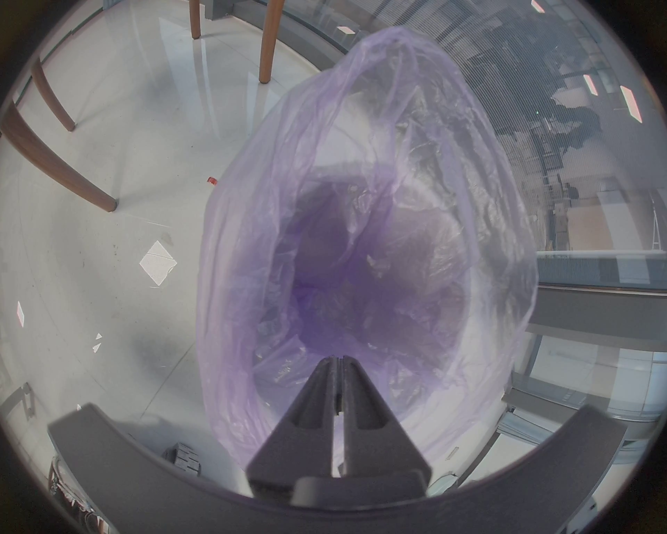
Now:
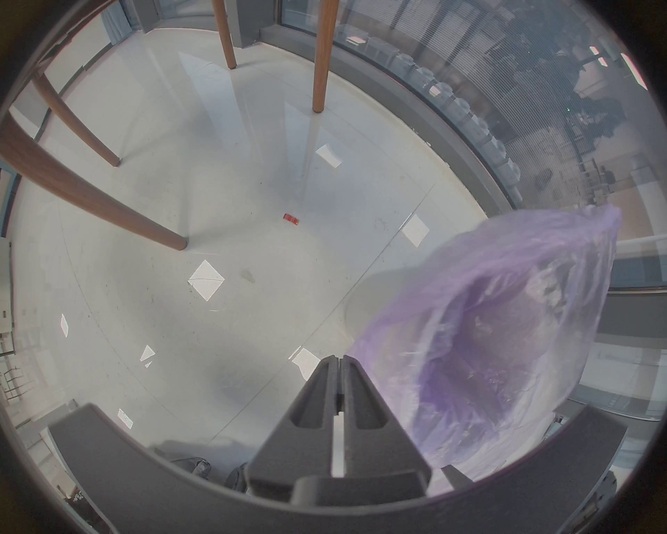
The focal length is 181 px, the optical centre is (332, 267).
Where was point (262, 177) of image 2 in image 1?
[195, 141]
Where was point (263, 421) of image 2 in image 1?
[185, 397]
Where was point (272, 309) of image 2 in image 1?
[188, 274]
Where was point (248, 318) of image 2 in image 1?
[165, 283]
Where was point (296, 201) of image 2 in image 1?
[222, 165]
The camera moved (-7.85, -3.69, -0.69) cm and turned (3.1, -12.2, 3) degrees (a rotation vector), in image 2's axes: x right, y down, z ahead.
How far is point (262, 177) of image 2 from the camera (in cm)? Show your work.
Match in image 1: (195, 141)
Lens distortion: too large to triangulate
Estimated depth ≈ 32.1 cm
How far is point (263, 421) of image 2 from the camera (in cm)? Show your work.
Match in image 1: (185, 397)
Lens distortion: too large to triangulate
Estimated depth ≈ 29.8 cm
